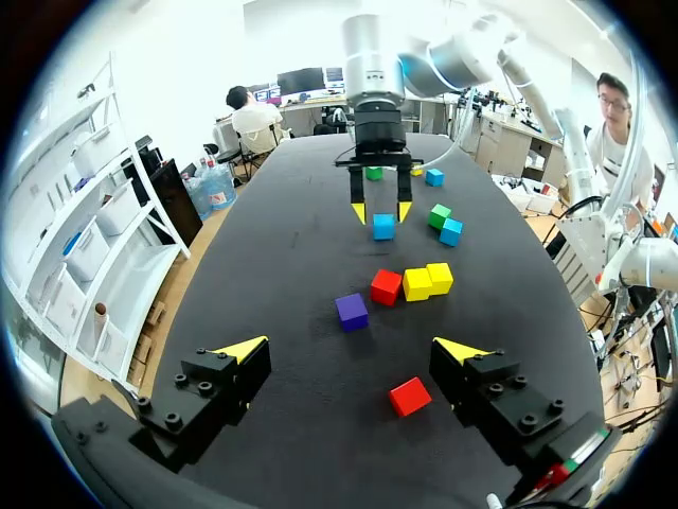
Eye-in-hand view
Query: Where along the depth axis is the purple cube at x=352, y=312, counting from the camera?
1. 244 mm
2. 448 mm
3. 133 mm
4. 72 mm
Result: 1.
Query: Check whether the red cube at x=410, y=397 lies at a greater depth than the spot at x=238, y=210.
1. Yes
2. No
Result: 2.
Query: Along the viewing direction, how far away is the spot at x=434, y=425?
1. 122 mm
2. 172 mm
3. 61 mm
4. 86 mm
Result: 2.
